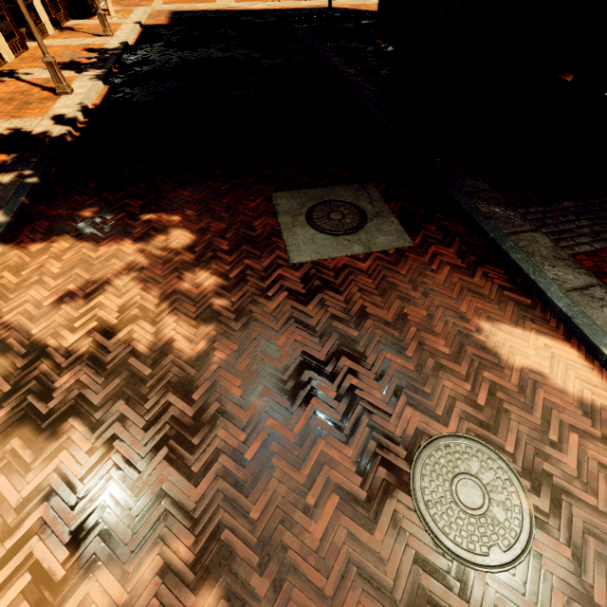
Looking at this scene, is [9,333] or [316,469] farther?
[9,333]

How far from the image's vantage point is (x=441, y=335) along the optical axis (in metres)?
3.82

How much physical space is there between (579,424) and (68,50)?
1969 centimetres

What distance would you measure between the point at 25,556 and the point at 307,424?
252cm

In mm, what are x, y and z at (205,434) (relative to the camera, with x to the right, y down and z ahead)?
(-989, 1324, 3059)

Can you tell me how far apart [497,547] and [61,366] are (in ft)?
15.5

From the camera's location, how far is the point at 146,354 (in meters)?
3.64

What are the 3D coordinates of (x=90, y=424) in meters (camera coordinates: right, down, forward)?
(-2.19, 1.24, 3.12)

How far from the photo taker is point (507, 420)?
3.15m

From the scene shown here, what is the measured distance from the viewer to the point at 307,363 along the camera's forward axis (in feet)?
11.7

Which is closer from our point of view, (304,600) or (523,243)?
(304,600)

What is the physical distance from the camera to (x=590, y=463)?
2.90 meters

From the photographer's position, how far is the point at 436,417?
3172mm

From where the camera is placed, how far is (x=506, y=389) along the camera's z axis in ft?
11.1

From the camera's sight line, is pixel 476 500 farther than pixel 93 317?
No

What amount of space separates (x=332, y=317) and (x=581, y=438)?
2.85 meters

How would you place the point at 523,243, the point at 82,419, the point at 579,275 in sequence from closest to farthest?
the point at 82,419 → the point at 579,275 → the point at 523,243

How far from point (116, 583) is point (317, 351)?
103 inches

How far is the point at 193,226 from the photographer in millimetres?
5238

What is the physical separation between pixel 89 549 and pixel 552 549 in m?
3.80

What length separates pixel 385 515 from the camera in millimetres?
2635

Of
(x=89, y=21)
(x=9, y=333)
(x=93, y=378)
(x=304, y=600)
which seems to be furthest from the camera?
(x=89, y=21)

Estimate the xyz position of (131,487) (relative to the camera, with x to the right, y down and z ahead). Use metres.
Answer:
(-1.57, 1.68, 2.76)
